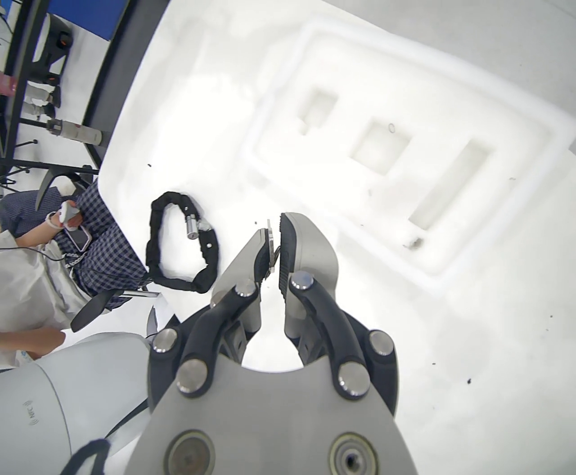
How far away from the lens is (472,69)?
185 millimetres

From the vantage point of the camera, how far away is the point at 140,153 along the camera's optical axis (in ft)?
1.57

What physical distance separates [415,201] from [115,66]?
1.31 meters

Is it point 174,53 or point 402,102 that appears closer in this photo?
point 402,102

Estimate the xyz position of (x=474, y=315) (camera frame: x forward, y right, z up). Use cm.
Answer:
(23.0, 22.2, -10.0)

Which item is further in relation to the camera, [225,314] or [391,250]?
[391,250]

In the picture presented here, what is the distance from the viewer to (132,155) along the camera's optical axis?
494 mm

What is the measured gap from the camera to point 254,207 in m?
0.35

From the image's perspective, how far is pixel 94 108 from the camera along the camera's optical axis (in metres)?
1.00

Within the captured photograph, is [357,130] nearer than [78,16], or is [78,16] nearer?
[357,130]

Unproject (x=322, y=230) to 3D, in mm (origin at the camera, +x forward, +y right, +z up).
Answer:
(306, 58, -3)

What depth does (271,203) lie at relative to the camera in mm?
340

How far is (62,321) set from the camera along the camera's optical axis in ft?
2.29

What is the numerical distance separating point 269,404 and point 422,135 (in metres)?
0.27

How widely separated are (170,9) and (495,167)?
637mm

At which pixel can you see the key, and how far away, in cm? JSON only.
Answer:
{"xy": [272, 255], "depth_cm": 11.7}

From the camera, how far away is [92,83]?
1.66 meters

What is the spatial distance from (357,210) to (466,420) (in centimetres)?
29.7
